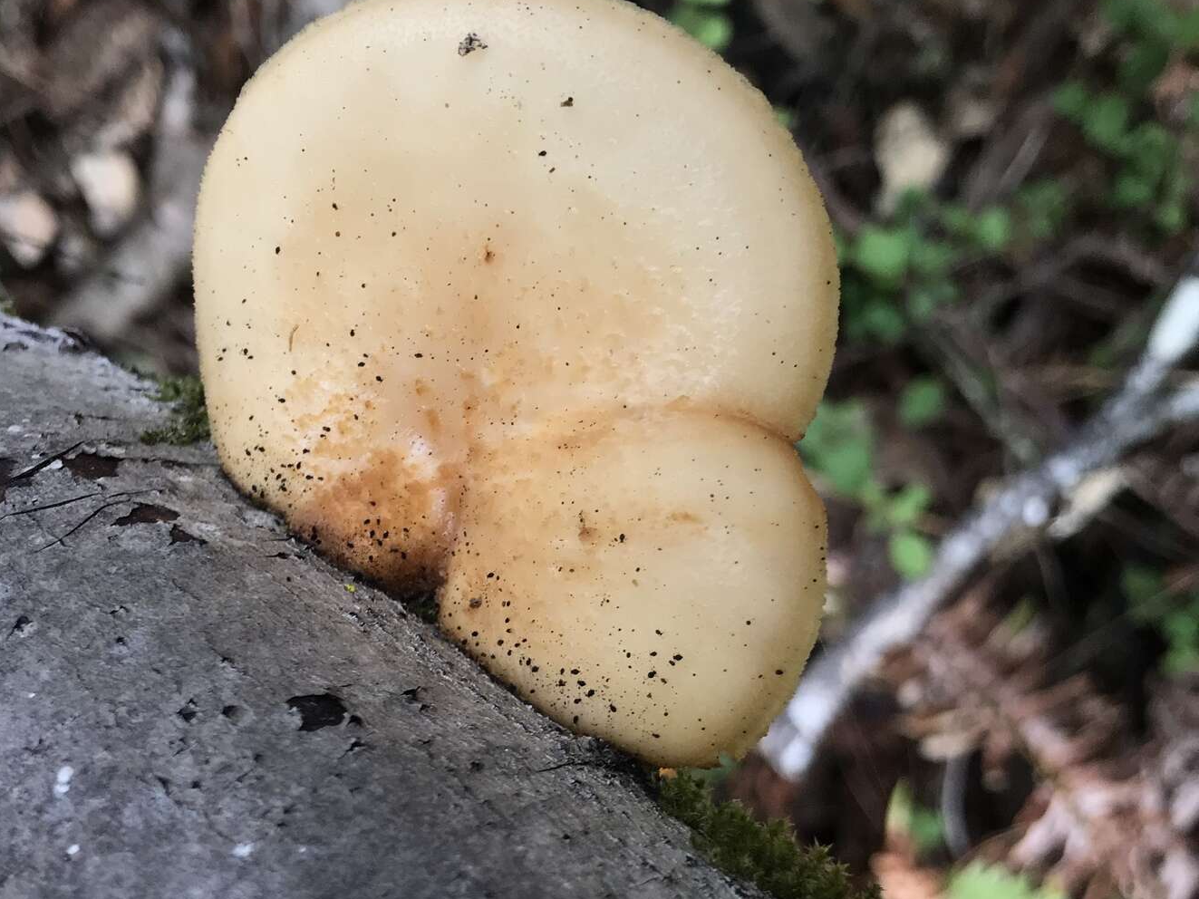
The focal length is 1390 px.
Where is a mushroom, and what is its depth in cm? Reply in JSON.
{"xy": [533, 345], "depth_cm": 15.9}
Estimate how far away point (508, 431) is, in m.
0.162
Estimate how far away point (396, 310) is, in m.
0.161
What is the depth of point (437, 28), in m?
0.155
